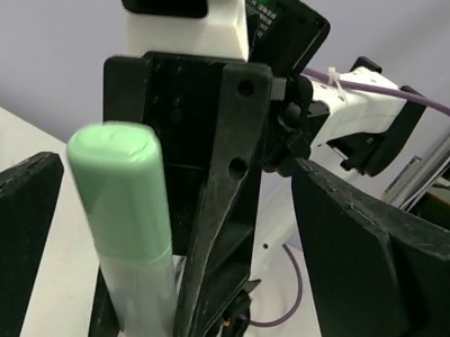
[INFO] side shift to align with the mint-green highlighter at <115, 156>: left 12 millimetres
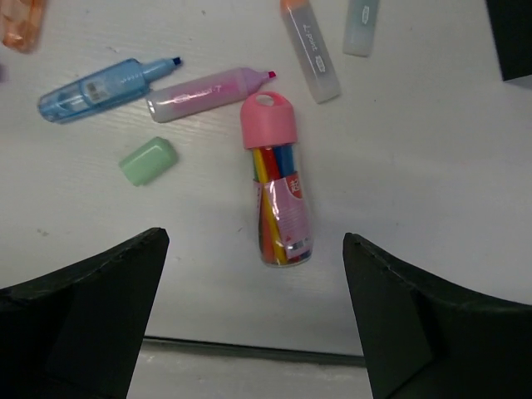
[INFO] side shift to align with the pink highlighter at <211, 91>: left 37 millimetres
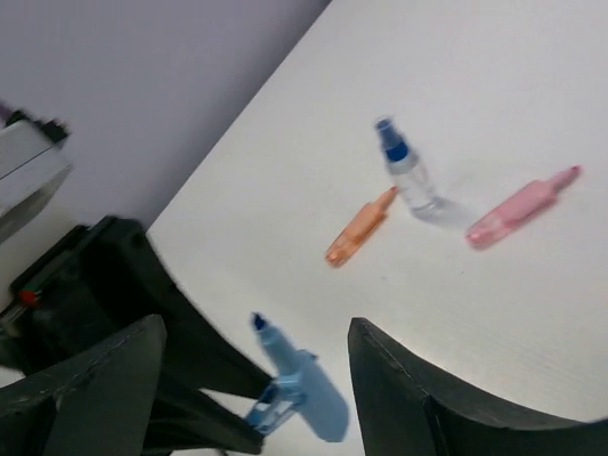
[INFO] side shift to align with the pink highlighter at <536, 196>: right 248 millimetres
